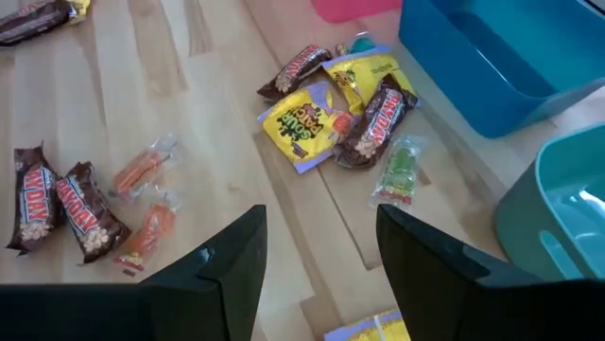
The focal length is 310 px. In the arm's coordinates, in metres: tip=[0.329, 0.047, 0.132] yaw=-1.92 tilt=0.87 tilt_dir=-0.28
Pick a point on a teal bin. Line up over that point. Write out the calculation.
Teal bin: pixel (549, 217)
Spot straight below the gripper: (329, 284)
Error right in the image ≈ 0.127 m
Error up in the image ≈ 0.024 m
Image right, in the arm's axes = (cos(yaw), sin(yaw)) = (cos(-1.92), sin(-1.92)) = (-0.342, -0.940)
Image up, in the arm's axes = (-sin(yaw), cos(yaw)) = (0.940, -0.342)
Move = error right × image right + error up × image up = 0.127 × (-0.342, -0.940) + 0.024 × (0.940, -0.342) = (-0.021, -0.128) m
Target = tip + move = (0.329, 0.047) + (-0.021, -0.128) = (0.308, -0.081) m
Length of the move = √((-0.021)² + (-0.128)²) = 0.130 m
Lined up already (within 0.02 m)? 0.130 ≥ 0.02, so no
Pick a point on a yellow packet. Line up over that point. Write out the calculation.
Yellow packet: pixel (305, 127)
Spot straight below the gripper: (329, 284)
Error right in the image ≈ -0.016 m
Error up in the image ≈ 0.132 m
Image right, in the arm's axes = (cos(yaw), sin(yaw)) = (cos(-1.92), sin(-1.92)) = (-0.342, -0.940)
Image up, in the arm's axes = (-sin(yaw), cos(yaw)) = (0.940, -0.342)
Move = error right × image right + error up × image up = -0.016 × (-0.342, -0.940) + 0.132 × (0.940, -0.342) = (0.130, -0.030) m
Target = tip + move = (0.329, 0.047) + (0.130, -0.030) = (0.459, 0.017) m
Length of the move = √(0.130² + (-0.030)²) = 0.133 m
Lined up already (within 0.02 m)? 0.133 ≥ 0.02, so no
